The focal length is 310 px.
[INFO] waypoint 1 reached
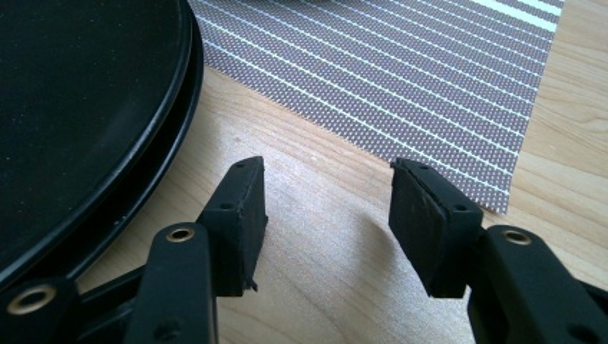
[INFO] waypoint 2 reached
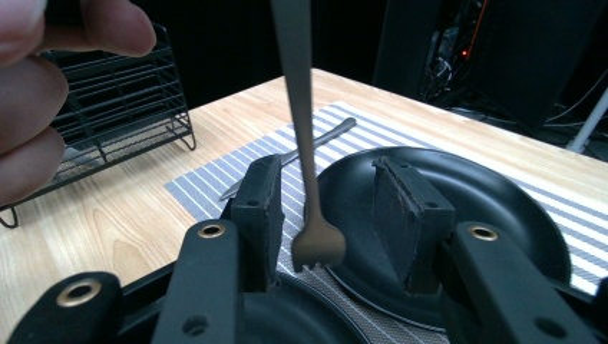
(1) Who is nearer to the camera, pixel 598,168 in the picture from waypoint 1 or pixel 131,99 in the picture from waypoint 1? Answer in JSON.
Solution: {"result": "pixel 131,99 in the picture from waypoint 1"}
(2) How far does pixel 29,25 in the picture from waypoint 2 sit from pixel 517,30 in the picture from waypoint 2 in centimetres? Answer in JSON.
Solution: {"result_cm": 185.9}
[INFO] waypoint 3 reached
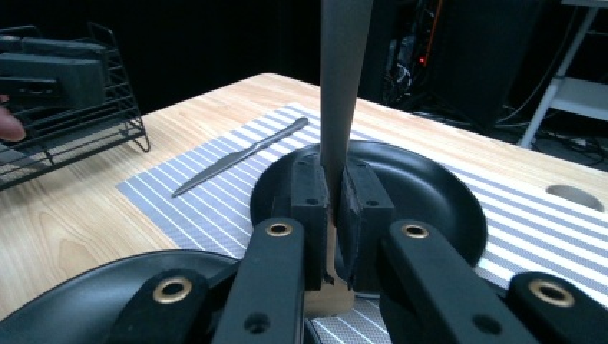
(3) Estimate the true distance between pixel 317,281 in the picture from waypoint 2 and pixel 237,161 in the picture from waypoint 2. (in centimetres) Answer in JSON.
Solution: {"result_cm": 19.1}
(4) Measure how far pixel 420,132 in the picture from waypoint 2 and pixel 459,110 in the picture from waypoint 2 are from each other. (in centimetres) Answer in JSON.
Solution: {"result_cm": 160.7}
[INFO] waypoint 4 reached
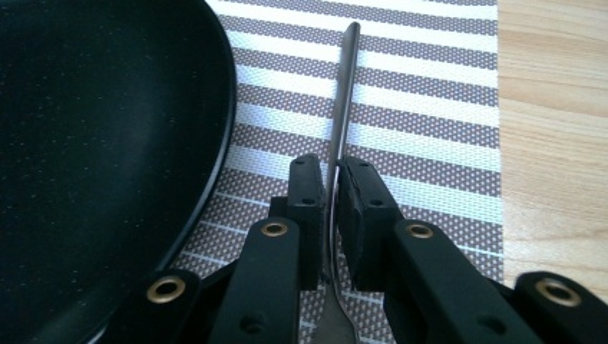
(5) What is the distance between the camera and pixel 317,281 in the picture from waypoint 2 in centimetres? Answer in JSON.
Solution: {"result_cm": 24.9}
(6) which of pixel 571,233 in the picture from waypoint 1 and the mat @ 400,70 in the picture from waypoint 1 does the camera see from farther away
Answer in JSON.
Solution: {"result": "mat @ 400,70 in the picture from waypoint 1"}
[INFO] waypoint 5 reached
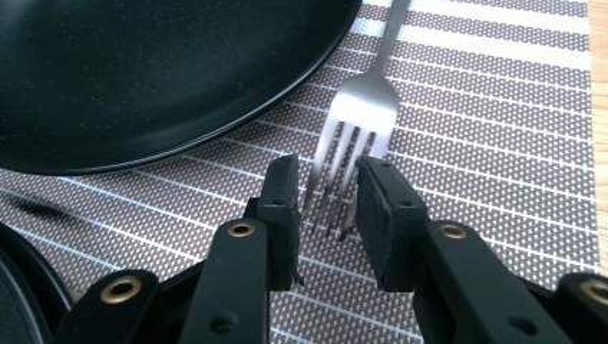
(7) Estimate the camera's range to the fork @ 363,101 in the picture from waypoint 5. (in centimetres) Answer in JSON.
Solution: {"result_cm": 10.2}
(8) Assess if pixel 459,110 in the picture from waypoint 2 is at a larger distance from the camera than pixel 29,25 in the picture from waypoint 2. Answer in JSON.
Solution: {"result": true}
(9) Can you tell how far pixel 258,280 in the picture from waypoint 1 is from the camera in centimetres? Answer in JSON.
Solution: {"result_cm": 10.1}
